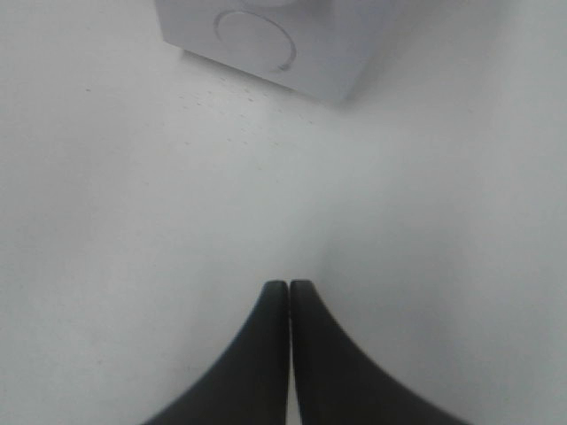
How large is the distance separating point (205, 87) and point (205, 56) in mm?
22

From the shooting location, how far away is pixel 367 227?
0.733ft

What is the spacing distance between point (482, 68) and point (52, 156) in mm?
228

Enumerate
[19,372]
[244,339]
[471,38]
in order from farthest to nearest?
[471,38] → [19,372] → [244,339]

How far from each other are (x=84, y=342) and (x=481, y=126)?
0.737 feet

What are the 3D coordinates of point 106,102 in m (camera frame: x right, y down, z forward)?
(-0.086, -0.046, 0.218)

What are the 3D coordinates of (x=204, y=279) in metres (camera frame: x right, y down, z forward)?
(-0.037, 0.039, 0.208)

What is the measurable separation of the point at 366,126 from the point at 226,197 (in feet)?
0.270

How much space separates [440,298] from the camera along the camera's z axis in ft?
0.727

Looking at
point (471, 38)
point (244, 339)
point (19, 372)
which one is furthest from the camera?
point (471, 38)

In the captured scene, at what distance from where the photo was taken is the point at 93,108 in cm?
21.6

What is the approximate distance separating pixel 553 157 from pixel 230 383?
237 millimetres

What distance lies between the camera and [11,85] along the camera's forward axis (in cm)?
21.3

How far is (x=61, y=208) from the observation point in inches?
8.11

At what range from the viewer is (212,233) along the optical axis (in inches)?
8.37

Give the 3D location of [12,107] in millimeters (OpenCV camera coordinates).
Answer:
(-128, -42, 211)

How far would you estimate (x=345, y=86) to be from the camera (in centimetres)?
19.2

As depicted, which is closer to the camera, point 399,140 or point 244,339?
point 244,339

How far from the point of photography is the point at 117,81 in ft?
0.722

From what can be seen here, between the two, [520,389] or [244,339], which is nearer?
[244,339]

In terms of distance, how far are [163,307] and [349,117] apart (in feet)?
0.433

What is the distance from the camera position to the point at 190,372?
20.1 centimetres
